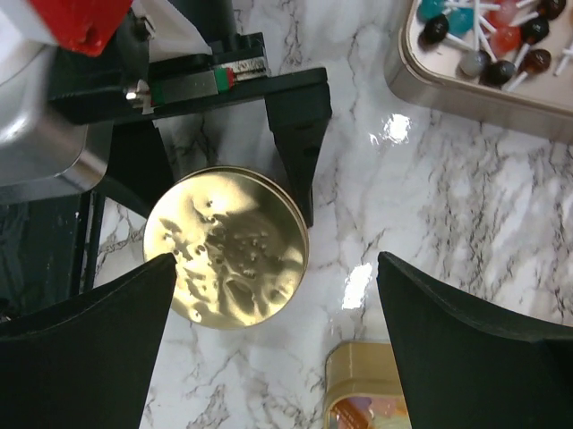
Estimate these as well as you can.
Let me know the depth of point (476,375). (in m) Somewhere near 0.07 meters.
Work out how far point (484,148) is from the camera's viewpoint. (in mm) About 213 millimeters from the camera.
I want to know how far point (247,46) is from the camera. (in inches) Its depth is about 5 inches.
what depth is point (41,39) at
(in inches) I'd estimate 2 inches.
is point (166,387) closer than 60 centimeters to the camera yes
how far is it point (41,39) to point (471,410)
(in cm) That's roughly 11 centimeters.
